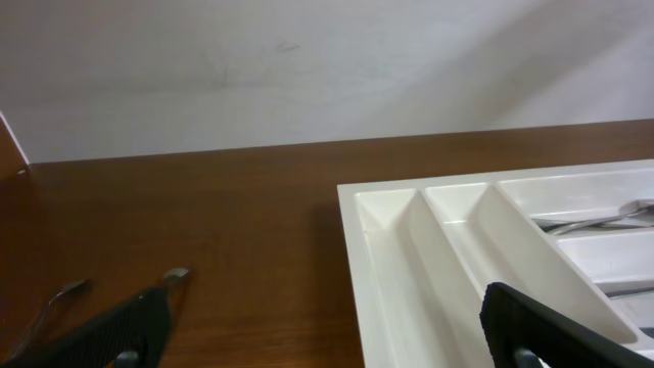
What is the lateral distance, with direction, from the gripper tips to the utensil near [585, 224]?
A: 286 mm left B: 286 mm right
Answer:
B
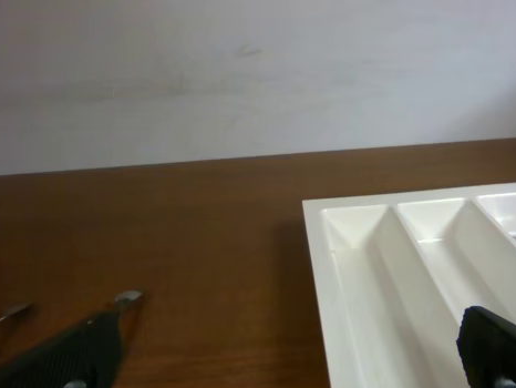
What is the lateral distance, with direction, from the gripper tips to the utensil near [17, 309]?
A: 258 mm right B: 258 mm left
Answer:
B
